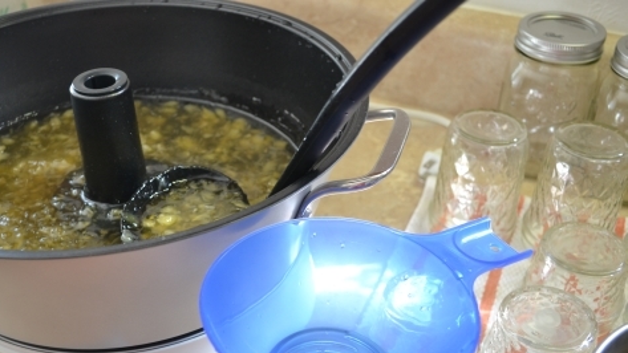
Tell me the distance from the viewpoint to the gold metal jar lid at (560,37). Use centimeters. Somewhere near 80.8 cm.
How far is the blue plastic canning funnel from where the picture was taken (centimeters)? The depth is 62.0 cm.
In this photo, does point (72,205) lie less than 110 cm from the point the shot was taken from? yes
